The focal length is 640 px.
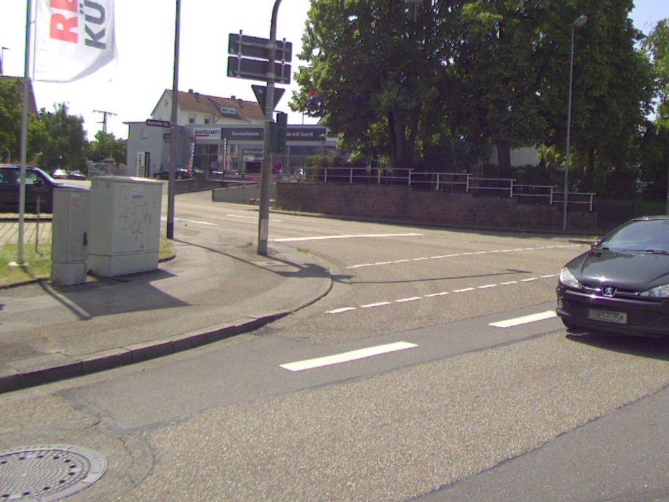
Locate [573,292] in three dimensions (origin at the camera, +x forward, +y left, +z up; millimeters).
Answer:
(7217, -2703, -450)

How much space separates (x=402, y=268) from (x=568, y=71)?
23.5 m

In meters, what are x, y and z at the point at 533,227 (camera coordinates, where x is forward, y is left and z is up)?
(30.85, -9.73, 1.11)

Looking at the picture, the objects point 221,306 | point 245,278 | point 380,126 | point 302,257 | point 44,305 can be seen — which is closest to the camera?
point 44,305

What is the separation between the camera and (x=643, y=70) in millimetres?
33517

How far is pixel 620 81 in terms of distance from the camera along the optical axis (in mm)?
34690

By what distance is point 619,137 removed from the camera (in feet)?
134

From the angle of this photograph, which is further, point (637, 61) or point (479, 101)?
point (479, 101)

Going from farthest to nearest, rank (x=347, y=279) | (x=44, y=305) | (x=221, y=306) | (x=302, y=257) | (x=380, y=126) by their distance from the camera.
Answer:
(x=380, y=126) > (x=302, y=257) > (x=347, y=279) > (x=221, y=306) > (x=44, y=305)

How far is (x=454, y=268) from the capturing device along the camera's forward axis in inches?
535

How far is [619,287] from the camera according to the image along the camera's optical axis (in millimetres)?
6806

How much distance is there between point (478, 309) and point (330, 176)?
31436 mm

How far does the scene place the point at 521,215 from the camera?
105ft

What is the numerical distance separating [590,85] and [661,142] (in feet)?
16.6

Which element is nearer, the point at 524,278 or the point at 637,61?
the point at 524,278

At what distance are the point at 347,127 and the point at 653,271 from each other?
3179 centimetres

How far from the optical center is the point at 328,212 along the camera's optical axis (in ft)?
118

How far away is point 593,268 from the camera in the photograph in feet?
23.4

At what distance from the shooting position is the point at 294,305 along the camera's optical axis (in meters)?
8.93

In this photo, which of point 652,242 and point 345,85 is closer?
point 652,242

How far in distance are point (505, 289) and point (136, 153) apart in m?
54.4

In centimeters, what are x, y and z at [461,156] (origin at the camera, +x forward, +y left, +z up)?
(7012, -1419, 1016)

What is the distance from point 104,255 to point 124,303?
2.52 meters
